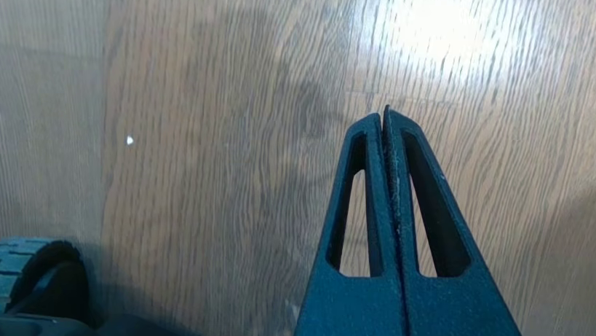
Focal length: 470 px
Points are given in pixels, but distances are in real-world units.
| distance from the spot at pixel 256,133 to the spot at pixel 521,306 | 37 centimeters |
| depth at the spot at pixel 263,66 | 49 centimeters |
| viewer distance to the spot at pixel 256,133 | 51 centimeters |
| the spot at pixel 521,306 camera range | 54 centimeters |
| the spot at pixel 42,66 distance to camera | 52 centimeters |
| range to the spot at pixel 557,88 | 47 centimeters |
| range to the spot at pixel 305,49 | 48 centimeters |
| the spot at pixel 292,67 distance from lens | 49 centimeters |
